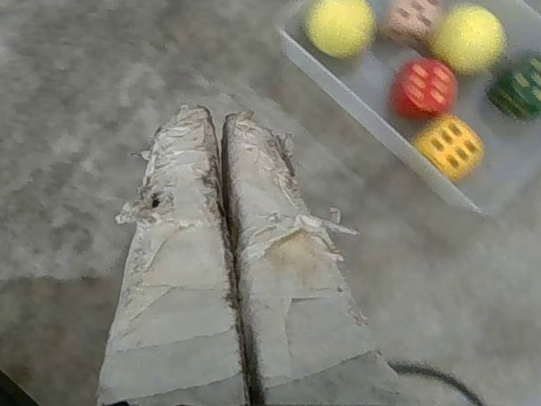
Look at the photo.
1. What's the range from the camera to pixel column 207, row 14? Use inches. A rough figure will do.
Estimated at 24 in.
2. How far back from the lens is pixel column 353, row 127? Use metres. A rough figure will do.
It's 0.62 m away.
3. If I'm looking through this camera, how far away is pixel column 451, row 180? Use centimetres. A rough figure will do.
About 58 cm.
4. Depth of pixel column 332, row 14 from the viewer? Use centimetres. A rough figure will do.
It's about 56 cm away.
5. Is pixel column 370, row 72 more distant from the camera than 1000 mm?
No
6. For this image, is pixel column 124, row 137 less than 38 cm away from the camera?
No
